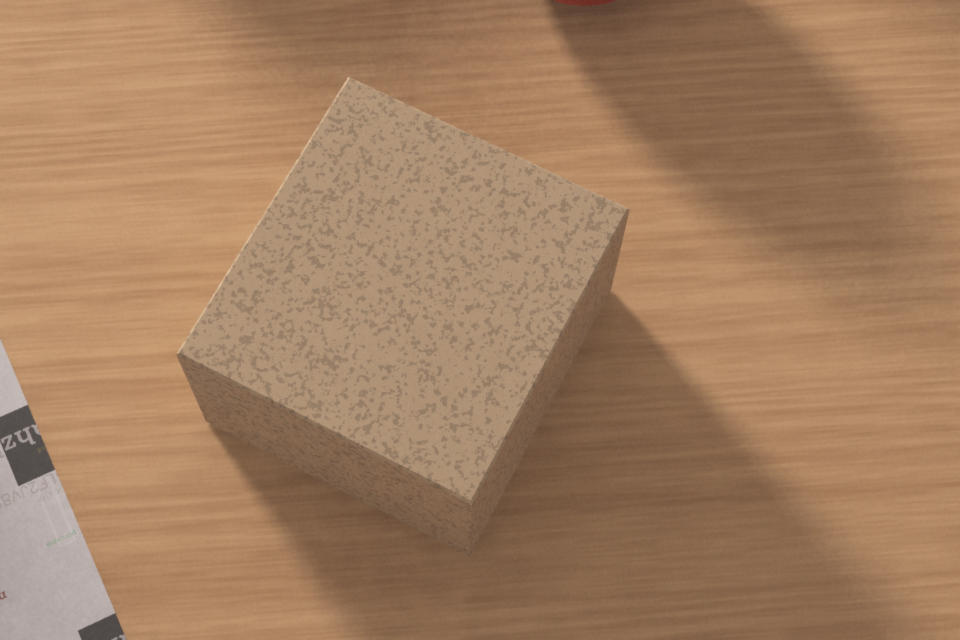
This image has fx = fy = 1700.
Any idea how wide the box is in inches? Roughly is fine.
4 inches
